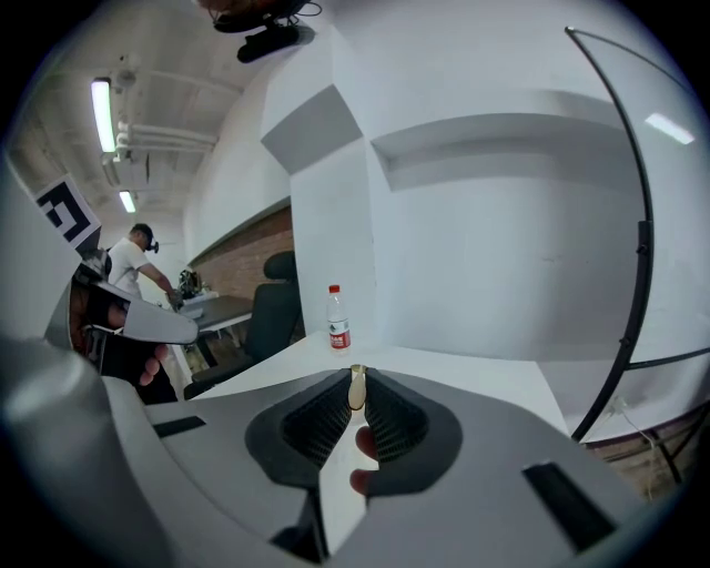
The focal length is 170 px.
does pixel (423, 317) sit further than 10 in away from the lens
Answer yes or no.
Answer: Yes
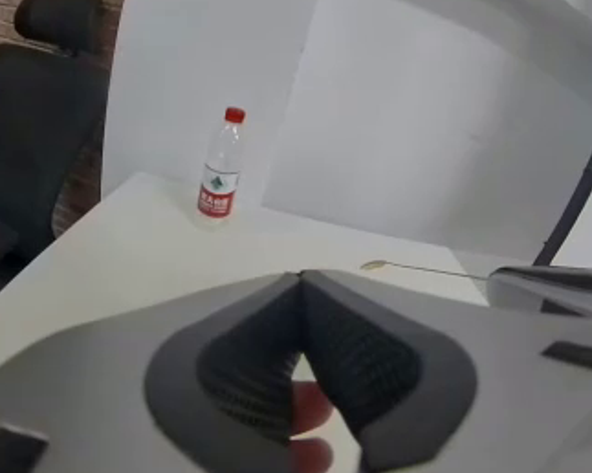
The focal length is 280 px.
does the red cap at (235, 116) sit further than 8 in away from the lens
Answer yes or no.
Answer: Yes
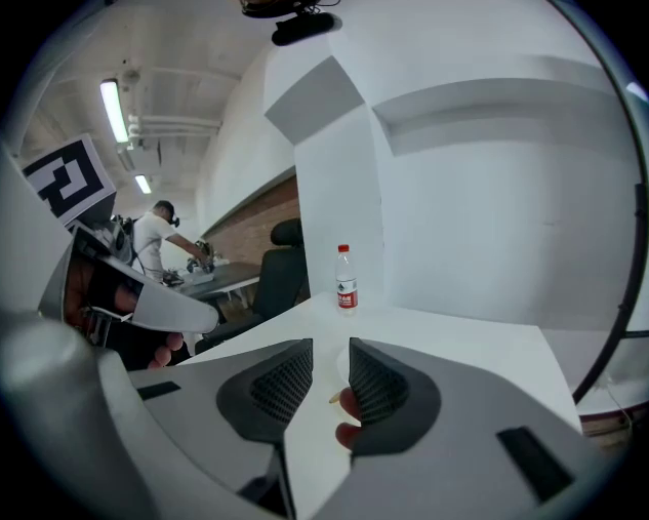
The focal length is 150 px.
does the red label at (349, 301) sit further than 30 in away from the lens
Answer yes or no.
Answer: No
